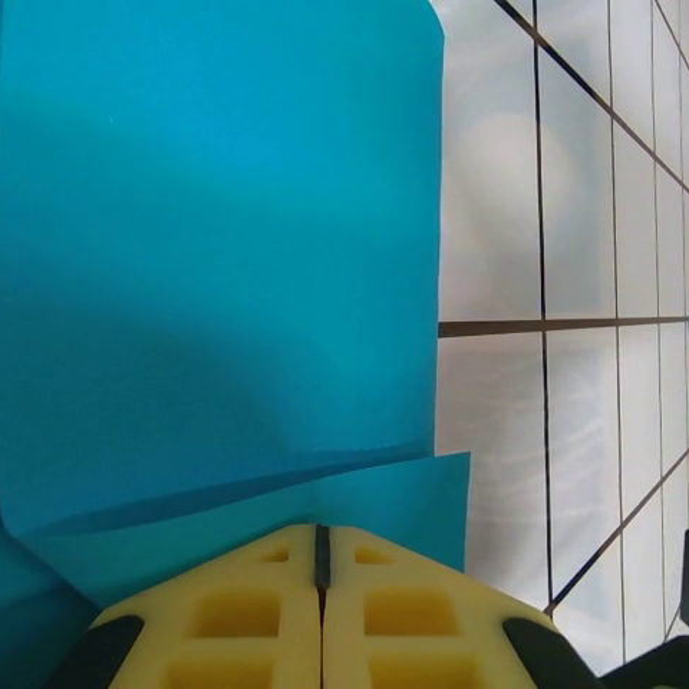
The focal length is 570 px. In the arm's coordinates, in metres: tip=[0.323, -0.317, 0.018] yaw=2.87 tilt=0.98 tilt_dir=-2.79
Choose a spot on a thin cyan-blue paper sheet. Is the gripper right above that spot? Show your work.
Thin cyan-blue paper sheet: pixel (204, 178)
Spot straight below the gripper: (283, 544)
Error right in the picture ≈ -0.019 m
Error up in the picture ≈ 0.060 m
Picture right, in the arm's axes = (cos(yaw), sin(yaw)) = (cos(2.87), sin(2.87)) = (-0.963, 0.268)
Picture up, in the arm's axes = (-sin(yaw), cos(yaw)) = (-0.268, -0.963)
Move = error right × picture right + error up × picture up = -0.019 × (-0.963, 0.268) + 0.060 × (-0.268, -0.963) = (0.002, -0.063) m
Goal = tip + move = (0.323, -0.317) + (0.002, -0.063) = (0.325, -0.380) m
Distance to move = √(0.002² + (-0.063)²) = 0.063 m
Lined up (within 0.02 m)? 0.063 ≥ 0.02, so no
